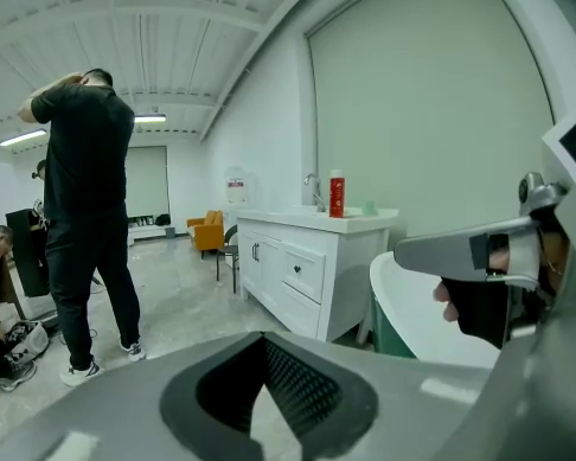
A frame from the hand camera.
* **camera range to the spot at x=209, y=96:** 2.55 m
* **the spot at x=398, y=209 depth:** 0.98 m
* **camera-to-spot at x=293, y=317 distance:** 0.89 m
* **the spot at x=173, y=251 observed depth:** 2.82 m
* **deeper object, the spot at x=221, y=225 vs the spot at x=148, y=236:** the spot at x=148, y=236
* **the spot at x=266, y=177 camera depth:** 1.86 m
